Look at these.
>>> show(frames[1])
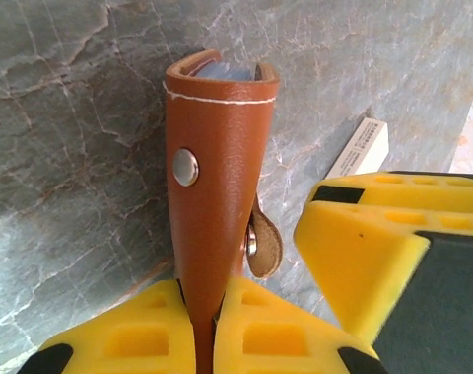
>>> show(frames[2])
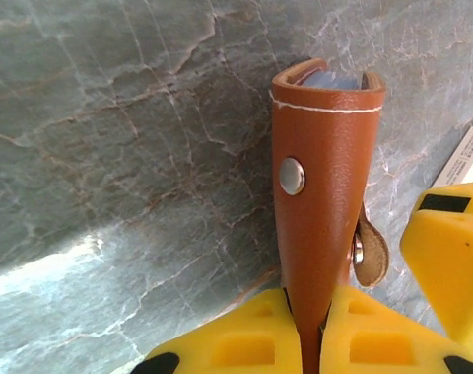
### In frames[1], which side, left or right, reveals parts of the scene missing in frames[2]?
right

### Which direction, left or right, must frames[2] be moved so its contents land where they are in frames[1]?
left

